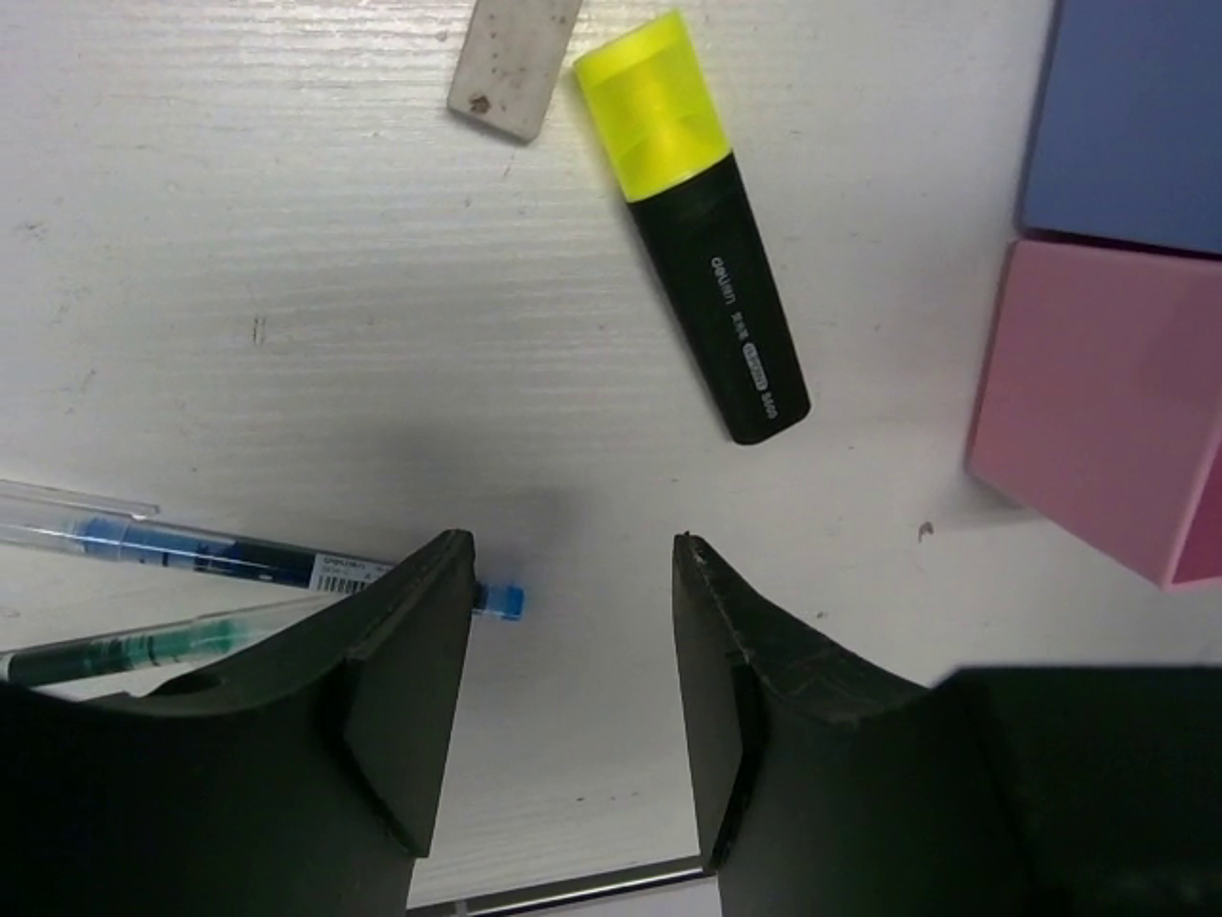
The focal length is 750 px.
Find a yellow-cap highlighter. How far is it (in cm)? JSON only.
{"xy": [697, 230], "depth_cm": 17.4}
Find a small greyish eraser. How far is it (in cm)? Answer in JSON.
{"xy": [516, 67], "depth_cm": 15.7}
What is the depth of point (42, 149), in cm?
15.4
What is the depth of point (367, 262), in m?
0.176
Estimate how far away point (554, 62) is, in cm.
15.9
